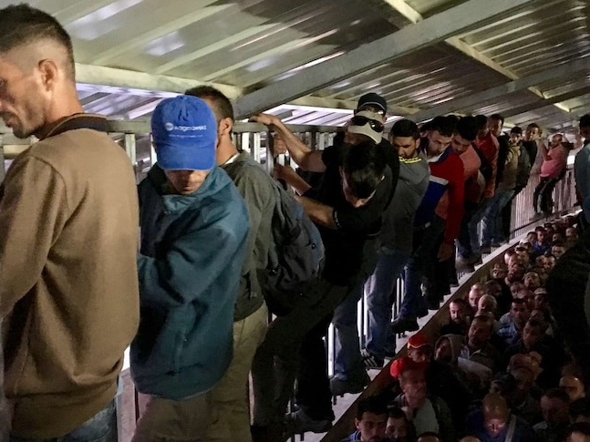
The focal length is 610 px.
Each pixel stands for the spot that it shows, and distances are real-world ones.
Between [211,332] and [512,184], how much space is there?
15.3ft

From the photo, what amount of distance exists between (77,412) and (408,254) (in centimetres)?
257

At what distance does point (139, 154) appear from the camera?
11.0 ft

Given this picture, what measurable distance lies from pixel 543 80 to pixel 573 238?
5.05ft

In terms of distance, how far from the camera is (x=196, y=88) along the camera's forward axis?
2039 millimetres

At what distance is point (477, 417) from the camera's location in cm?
318

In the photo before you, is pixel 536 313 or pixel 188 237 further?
pixel 536 313

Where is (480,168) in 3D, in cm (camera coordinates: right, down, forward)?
(139, -40, 458)

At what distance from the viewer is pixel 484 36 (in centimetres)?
406

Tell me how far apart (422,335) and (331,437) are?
100cm

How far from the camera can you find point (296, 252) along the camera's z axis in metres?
2.23

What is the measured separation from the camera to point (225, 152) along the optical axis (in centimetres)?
206

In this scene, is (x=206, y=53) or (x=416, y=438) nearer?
(x=206, y=53)

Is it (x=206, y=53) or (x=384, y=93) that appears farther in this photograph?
(x=384, y=93)

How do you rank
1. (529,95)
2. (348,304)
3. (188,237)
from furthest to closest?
1. (529,95)
2. (348,304)
3. (188,237)

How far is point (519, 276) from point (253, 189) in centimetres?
400

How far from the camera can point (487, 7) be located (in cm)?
259

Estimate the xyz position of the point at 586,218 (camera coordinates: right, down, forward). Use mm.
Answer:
(1400, -13, 2918)

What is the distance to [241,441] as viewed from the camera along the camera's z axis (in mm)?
1990

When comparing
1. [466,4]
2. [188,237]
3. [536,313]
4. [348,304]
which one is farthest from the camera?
[536,313]

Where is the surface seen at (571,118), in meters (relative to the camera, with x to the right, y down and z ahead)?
(5.97, -2.23, 13.16)

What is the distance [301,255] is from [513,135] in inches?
186

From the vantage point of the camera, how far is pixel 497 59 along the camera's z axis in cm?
493
